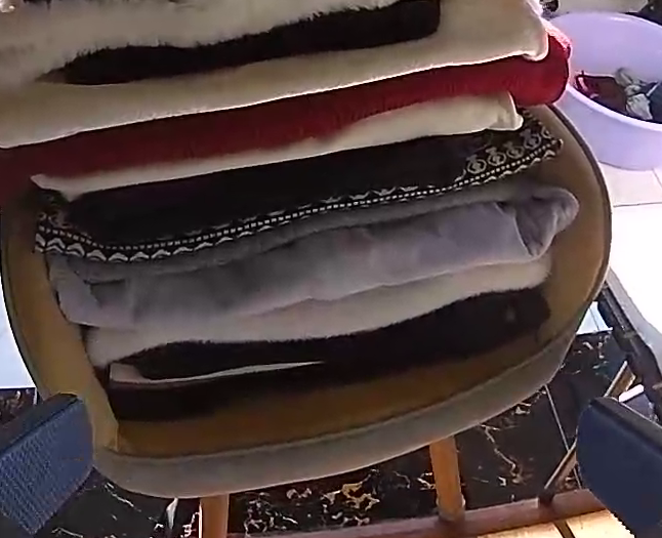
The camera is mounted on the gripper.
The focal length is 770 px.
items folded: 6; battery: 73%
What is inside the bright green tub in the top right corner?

The tub is pale purple rather than green, and it holds some crumpled fabric items.

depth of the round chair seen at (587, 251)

~678 millimeters

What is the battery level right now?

The battery is at 73%.

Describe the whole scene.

Several folded soft fabrics in white, red, black and grey are lined up on a tan seat with wooden legs. Two dark blue gripper jaws show at the lower left and right edges. The floor includes dark, marble-like areas, and a tub holding some cloth sits in the background.

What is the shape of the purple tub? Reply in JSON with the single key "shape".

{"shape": "round"}

